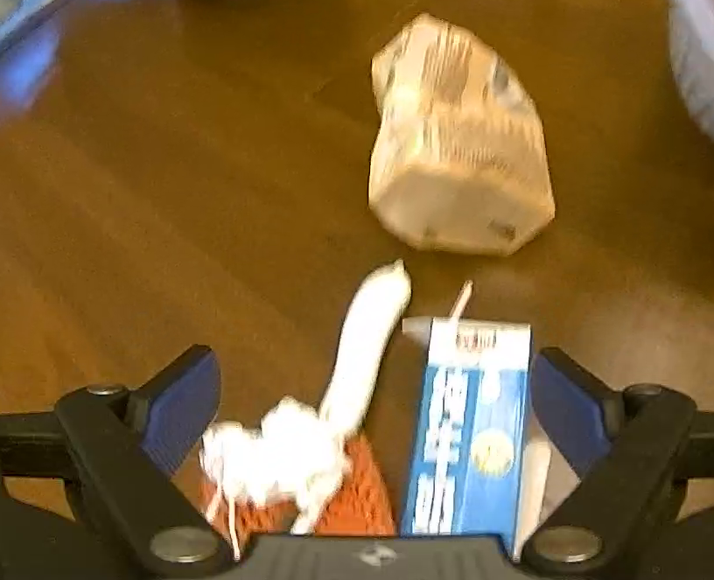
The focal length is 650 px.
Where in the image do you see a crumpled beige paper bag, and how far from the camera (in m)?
[456, 152], 0.315 m

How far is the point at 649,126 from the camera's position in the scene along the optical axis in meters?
0.406

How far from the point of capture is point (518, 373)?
30.4cm

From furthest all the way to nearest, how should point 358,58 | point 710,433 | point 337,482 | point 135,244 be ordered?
point 358,58 → point 135,244 → point 337,482 → point 710,433

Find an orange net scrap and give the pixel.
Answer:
[364,490]

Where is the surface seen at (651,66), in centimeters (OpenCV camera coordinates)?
(22.0, -16.2, 43.2)

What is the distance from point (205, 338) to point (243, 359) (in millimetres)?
30

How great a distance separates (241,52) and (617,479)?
0.515 m

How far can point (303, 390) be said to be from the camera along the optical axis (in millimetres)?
362

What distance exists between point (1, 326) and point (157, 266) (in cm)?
13.0

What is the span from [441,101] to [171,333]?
0.213 metres

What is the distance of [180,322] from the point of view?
39.8cm

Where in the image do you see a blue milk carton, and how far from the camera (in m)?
(465, 430), 0.294 m

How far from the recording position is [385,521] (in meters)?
0.296

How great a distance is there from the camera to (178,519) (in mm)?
69

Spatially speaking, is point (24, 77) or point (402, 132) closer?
point (402, 132)

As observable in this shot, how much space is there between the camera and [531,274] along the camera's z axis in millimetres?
370

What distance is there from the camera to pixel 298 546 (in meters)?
0.066

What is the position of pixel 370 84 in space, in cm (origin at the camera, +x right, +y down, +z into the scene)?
(1.0, -15.3, 47.2)

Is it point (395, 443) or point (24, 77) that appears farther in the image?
point (24, 77)
